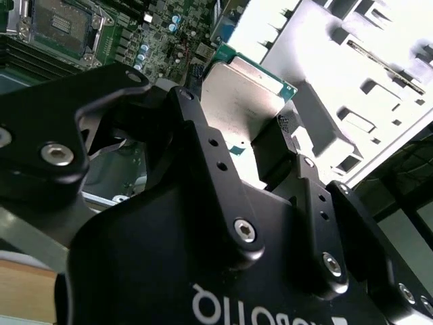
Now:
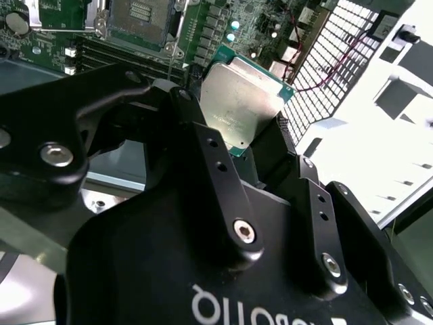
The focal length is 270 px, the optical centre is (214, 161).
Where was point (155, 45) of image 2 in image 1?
[75, 53]
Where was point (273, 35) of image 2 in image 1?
[177, 61]
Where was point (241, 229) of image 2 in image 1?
on the gripper
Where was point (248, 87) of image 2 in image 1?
moved
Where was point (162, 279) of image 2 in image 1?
on the gripper
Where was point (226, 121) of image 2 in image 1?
hidden
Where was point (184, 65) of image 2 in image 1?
hidden
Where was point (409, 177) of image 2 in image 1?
hidden
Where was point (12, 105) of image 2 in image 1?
on the gripper
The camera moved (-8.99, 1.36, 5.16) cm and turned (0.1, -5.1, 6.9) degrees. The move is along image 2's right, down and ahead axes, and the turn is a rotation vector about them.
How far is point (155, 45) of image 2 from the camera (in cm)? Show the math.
In image 1: (75, 53)
Lens distortion: small
With the camera's turn undone = (75, 53) rotated by (-0.1, 5.1, -6.9) degrees = (93, 73)
Shift in x = 93 - 155 = -62 px
Pixels from centre = 93 - 214 = -121 px
Depth = (focal length · move right - pixels from centre · move ahead) / shift = (270 · (-8.99) - (-121) · 5.16) / (-62) = (-2427.3 - (-624.36)) / (-62) = -1802.94 / (-62) = 29.1 cm
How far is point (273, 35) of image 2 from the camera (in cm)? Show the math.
In image 1: (177, 61)
Lens distortion: small
With the camera's turn undone = (177, 61) rotated by (-0.1, 5.1, -6.9) degrees = (190, 66)
Shift in x = 190 - 273 = -83 px
Pixels from centre = 190 - 214 = -24 px
Depth = (focal length · move right - pixels from centre · move ahead) / shift = (270 · (-8.99) - (-24) · 5.16) / (-83) = (-2427.3 - (-123.84)) / (-83) = -2303.46 / (-83) = 27.8 cm
